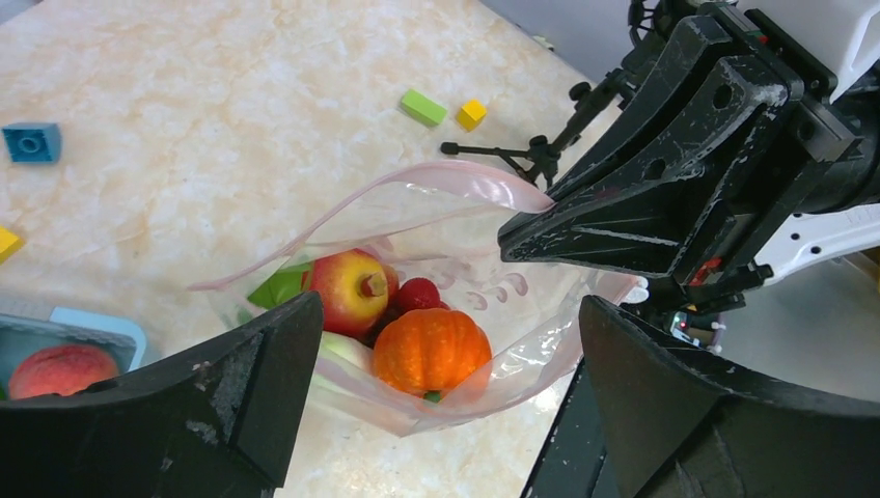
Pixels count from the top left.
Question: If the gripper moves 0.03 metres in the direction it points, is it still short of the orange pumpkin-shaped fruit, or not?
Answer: Yes

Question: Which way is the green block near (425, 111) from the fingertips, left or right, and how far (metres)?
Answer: For the green block near (425, 111): 0.027 metres left.

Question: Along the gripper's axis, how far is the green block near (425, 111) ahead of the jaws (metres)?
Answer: The green block near (425, 111) is 0.400 metres ahead.

